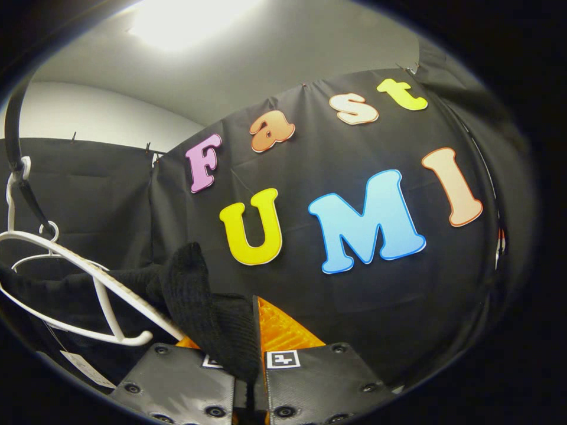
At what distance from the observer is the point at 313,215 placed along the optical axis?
65.2cm

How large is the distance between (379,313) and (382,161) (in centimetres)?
55.8

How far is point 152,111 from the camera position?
191.2cm

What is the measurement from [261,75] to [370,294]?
2.524 meters

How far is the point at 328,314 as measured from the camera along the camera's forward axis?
532mm

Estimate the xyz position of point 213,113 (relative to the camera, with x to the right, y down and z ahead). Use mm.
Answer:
(-992, -1741, 2384)

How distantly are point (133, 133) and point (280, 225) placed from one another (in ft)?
8.011

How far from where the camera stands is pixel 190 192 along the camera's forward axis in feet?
3.091

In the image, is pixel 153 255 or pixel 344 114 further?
pixel 153 255

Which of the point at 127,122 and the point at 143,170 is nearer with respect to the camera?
the point at 143,170

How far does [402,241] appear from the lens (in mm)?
491

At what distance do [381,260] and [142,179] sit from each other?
1438 mm

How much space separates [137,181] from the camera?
3.262 ft

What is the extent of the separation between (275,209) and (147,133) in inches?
94.51

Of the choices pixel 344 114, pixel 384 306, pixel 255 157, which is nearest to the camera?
pixel 384 306

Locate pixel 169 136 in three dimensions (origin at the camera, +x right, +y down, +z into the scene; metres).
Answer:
(-1.572, -1.277, 2.135)

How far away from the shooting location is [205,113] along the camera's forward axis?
2.356m

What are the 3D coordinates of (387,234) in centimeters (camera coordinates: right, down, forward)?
(32.5, 7.1, 52.0)

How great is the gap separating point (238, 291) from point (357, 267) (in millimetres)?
475

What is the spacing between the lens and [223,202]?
0.852 metres

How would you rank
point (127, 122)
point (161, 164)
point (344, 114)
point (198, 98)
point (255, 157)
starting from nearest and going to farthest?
point (344, 114)
point (255, 157)
point (161, 164)
point (127, 122)
point (198, 98)

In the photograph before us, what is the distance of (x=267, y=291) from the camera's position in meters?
0.651
